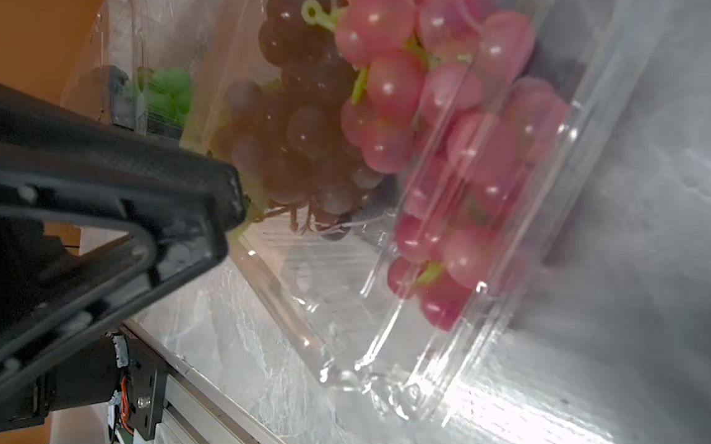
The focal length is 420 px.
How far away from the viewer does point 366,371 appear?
208 mm

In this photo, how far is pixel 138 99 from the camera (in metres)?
0.318

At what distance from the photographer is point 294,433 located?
244 mm

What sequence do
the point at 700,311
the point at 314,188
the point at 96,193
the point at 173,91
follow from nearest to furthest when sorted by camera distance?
1. the point at 96,193
2. the point at 700,311
3. the point at 314,188
4. the point at 173,91

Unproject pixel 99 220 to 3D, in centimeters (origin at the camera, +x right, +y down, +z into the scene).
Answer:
(-5.2, 0.0, 9.0)

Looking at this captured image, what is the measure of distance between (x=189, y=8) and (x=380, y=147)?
1.173 feet

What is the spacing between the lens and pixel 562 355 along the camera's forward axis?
0.142m

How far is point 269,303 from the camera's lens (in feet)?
0.905

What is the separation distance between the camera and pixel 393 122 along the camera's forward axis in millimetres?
137

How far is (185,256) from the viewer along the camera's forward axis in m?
0.098

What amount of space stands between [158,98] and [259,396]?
0.227 meters

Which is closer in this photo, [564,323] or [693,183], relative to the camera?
[693,183]

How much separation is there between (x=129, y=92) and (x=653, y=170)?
0.326 metres

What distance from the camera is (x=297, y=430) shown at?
0.243 metres

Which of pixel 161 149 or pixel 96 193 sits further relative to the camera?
pixel 161 149

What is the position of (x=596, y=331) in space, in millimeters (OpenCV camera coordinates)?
(83, 35, 135)

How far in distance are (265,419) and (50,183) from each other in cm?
22.2

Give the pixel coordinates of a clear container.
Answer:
(605, 54)
